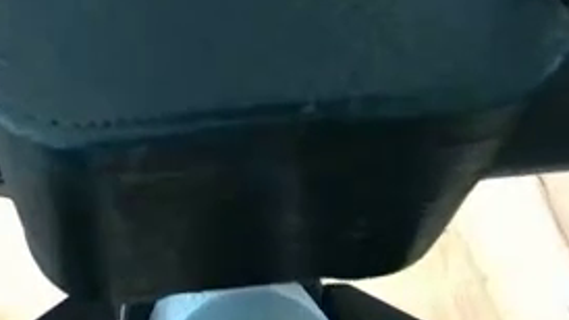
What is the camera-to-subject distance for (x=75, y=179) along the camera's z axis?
48 millimetres

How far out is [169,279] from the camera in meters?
0.061

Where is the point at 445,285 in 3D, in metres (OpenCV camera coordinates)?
(0.077, 0.062, 0.348)

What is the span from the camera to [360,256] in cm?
6.5

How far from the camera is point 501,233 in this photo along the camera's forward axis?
36.4 cm

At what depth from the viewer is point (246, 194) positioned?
0.175 ft

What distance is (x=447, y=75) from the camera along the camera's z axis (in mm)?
51

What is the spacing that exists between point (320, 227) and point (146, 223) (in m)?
0.016

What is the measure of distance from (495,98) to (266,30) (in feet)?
0.056

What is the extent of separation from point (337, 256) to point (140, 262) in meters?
0.019

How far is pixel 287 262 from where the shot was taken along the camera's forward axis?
0.207 ft

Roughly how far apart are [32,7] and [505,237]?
0.343 m

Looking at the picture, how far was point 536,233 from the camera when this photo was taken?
1.199 ft

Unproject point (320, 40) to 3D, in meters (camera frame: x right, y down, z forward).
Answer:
(0.002, -0.009, 0.050)

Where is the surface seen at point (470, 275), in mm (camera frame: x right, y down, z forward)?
(90, 58, 352)

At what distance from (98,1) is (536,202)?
355 millimetres

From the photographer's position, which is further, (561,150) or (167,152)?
(561,150)

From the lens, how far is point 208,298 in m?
0.083
